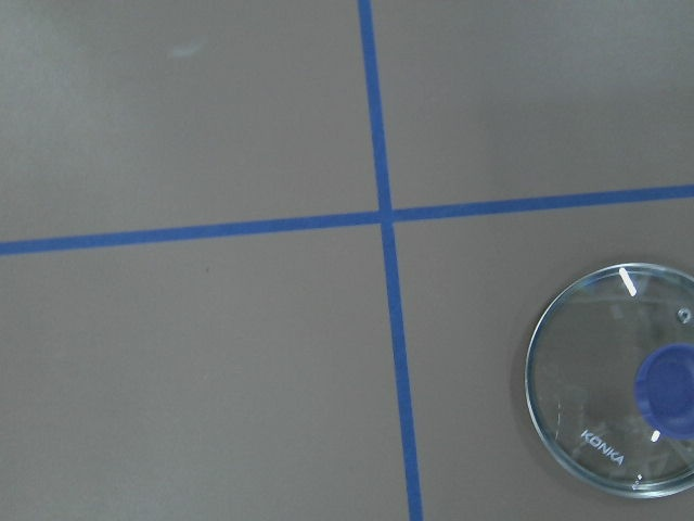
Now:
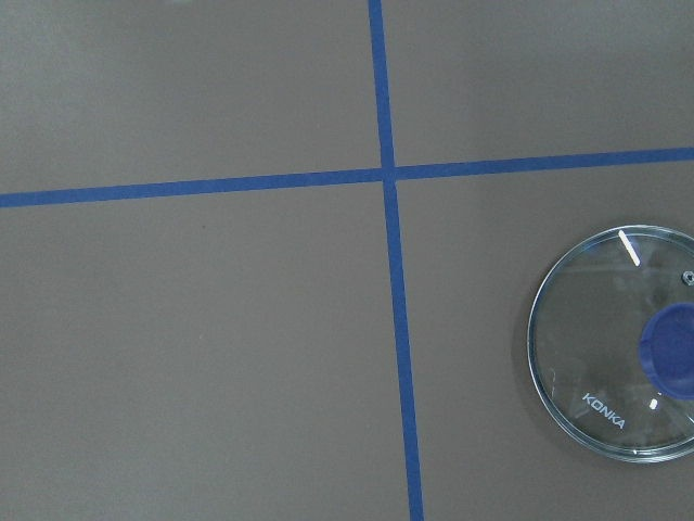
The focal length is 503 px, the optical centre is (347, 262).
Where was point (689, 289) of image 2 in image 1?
[684, 327]
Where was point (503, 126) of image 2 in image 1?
[498, 167]
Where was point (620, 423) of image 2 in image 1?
[619, 460]
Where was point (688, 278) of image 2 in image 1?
[683, 316]
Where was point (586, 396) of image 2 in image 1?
[584, 433]
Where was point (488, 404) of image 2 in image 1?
[488, 441]
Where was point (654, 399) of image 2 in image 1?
[655, 432]
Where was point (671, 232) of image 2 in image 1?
[668, 271]
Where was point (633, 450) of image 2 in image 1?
[632, 485]
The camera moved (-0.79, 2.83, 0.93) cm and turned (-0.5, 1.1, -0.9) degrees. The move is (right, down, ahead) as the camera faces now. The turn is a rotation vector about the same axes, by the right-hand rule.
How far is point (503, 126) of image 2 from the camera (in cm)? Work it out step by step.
Match in image 1: (498, 167)
Lens distortion: small
Corrected for the turn = (498, 167) rotated by (0.5, -1.1, 0.9) degrees = (489, 165)
Disparity in y = 165 - 126 = 39 px
Pixels from centre = 165 - 262 = -97 px
Depth = (focal length · move down - pixels from centre · move ahead) / disparity = (503 · 2.83 - (-97) · 0.93) / 39 = (1423.49 - (-90.21)) / 39 = 1513.7 / 39 = 38.8 cm
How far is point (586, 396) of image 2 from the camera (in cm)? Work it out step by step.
Match in image 1: (584, 433)
Lens distortion: small
Corrected for the turn = (584, 433) rotated by (0.5, -1.1, 0.9) degrees = (569, 430)
Disparity in y = 430 - 396 = 34 px
Pixels from centre = 430 - 262 = 168 px
Depth = (focal length · move down - pixels from centre · move ahead) / disparity = (503 · 2.83 - 168 · 0.93) / 34 = (1423.49 - 156.24) / 34 = 1267.25 / 34 = 37.3 cm
